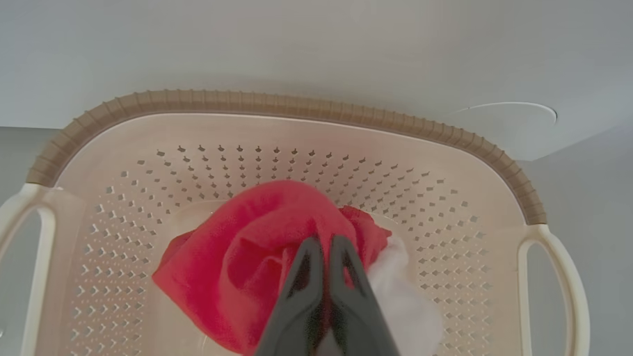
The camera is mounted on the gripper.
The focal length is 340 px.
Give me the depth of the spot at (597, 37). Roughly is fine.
16cm.
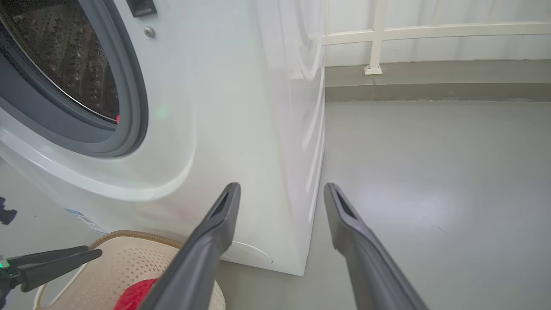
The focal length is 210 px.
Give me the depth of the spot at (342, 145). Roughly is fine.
69cm.
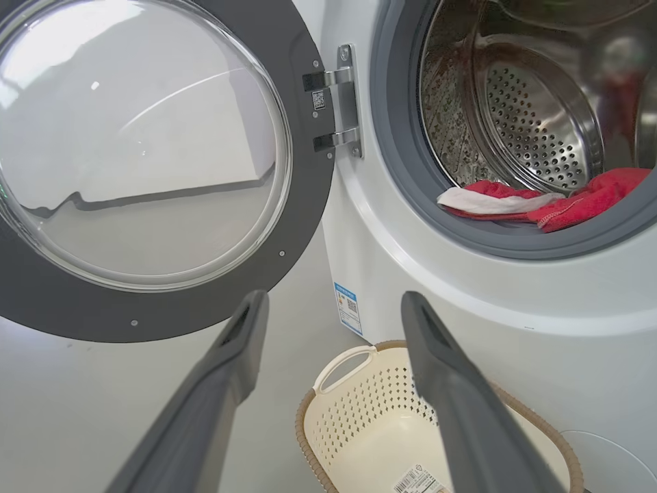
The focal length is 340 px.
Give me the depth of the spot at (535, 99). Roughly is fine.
60cm.
